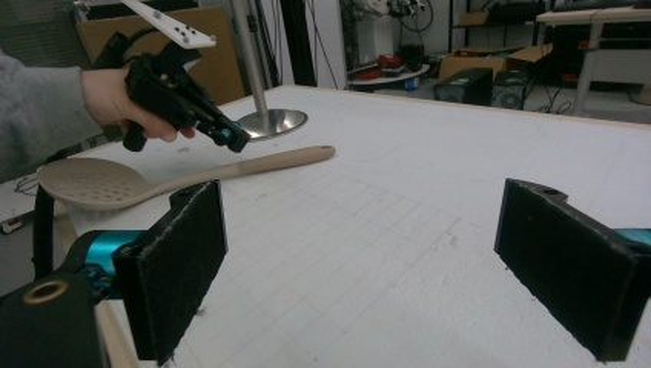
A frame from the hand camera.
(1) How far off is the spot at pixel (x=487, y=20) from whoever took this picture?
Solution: Roughly 273.5 cm.
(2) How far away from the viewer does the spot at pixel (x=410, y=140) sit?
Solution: Roughly 43.0 cm.
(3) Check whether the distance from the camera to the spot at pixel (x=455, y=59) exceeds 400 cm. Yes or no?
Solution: No.
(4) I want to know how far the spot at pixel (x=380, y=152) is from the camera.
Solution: Roughly 41.3 cm.
